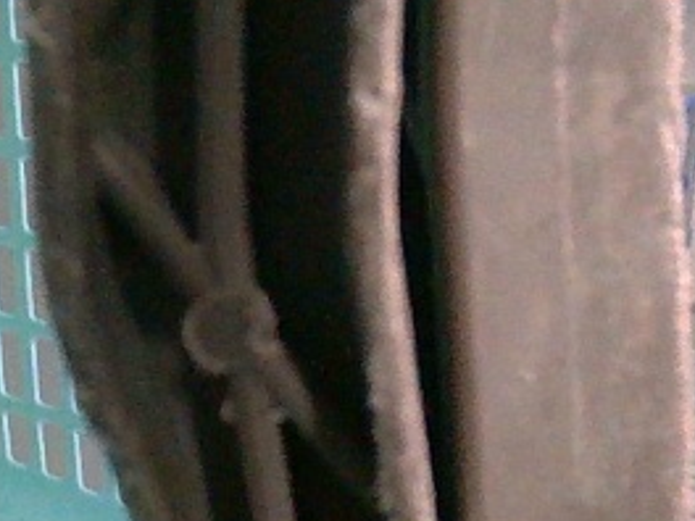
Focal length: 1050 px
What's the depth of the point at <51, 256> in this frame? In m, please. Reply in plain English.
The z-distance from the camera to the point at <51, 256> is 0.074 m.

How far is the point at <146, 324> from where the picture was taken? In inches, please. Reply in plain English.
From where the picture was taken, the point at <146, 324> is about 3.0 in away.

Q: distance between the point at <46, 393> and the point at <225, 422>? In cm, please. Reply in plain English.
The direct distance between the point at <46, 393> and the point at <225, 422> works out to 25.2 cm.

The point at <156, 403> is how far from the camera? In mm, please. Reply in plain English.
The point at <156, 403> lies at roughly 75 mm from the camera.

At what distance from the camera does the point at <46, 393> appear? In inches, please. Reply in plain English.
The point at <46, 393> sits 12.3 in from the camera.

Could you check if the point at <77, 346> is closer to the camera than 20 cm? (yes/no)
Yes

